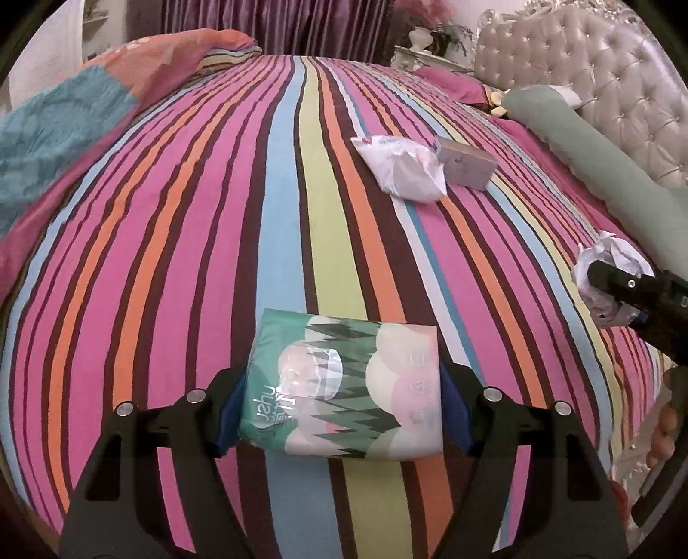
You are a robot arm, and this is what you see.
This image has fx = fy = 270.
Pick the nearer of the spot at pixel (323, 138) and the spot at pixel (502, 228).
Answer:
The spot at pixel (502, 228)
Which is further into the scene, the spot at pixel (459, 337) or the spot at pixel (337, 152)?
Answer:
The spot at pixel (337, 152)
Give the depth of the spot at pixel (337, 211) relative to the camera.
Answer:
16.6 centimetres
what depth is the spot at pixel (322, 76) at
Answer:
47.9 centimetres
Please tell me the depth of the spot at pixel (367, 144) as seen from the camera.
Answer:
20.5 centimetres
